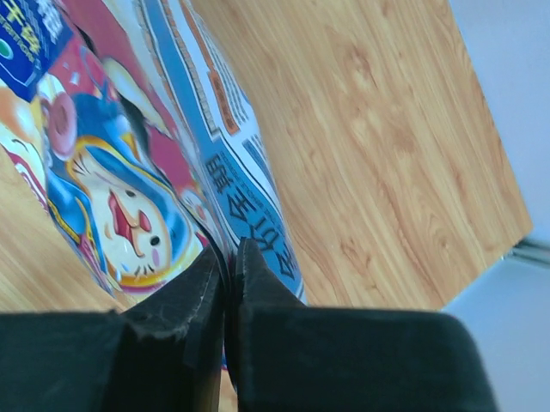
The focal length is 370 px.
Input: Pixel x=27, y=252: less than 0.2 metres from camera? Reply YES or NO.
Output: NO
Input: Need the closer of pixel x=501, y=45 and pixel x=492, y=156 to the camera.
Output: pixel x=501, y=45
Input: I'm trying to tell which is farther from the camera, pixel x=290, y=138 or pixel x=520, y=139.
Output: pixel x=520, y=139
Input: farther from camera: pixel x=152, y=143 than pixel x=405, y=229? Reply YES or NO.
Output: NO
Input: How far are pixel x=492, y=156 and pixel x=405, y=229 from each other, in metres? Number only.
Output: 0.173
